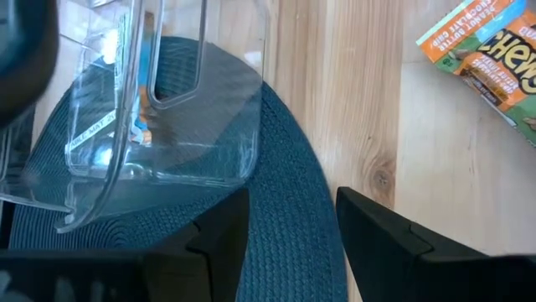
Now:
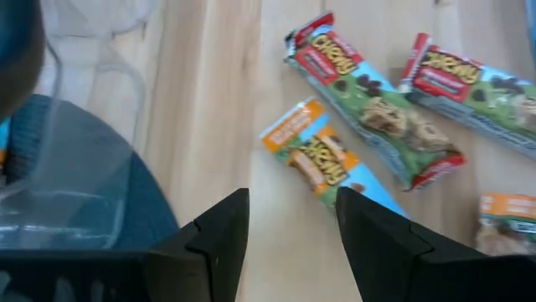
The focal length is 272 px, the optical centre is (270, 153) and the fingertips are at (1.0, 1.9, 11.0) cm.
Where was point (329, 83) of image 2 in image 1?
out of view
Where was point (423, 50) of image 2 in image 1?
out of view
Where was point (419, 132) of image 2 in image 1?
out of view
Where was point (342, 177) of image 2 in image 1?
out of view
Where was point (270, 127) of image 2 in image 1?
[432, 28]
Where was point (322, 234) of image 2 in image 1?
[506, 161]
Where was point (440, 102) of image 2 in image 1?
out of view
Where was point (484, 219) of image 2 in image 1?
out of view
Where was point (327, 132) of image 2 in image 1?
[525, 22]
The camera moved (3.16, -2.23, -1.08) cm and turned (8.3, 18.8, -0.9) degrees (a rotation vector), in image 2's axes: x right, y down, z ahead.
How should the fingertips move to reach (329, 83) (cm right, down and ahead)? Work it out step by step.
In image 1: out of view, so can't triangulate
Depth ≈ 16.3 cm
Right of the camera = (x - centre x) * depth / focal length = (329 - 270) * 16.3 / 272 = 3.5 cm
Down from the camera = (y - centre y) * depth / focal length = (83 - 153) * 16.3 / 272 = -4.2 cm
From the fingertips = (right, down, depth) - fingertips = (3.5, -4.2, 16.3) - (1.0, 1.9, 11.0) = (2.5, -6.1, 5.3) cm
Between the fingers? no
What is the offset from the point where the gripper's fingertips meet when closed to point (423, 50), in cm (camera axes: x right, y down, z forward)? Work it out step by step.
In image 1: out of view, so can't triangulate
Depth ≈ 16.1 cm
Right of the camera ≈ 9.2 cm
Down from the camera ≈ -6.2 cm
From the fingertips = (right, down, depth) - fingertips = (9.2, -6.2, 16.1) - (1.0, 1.9, 11.0) = (8.2, -8.1, 5.1) cm
Between the fingers? no
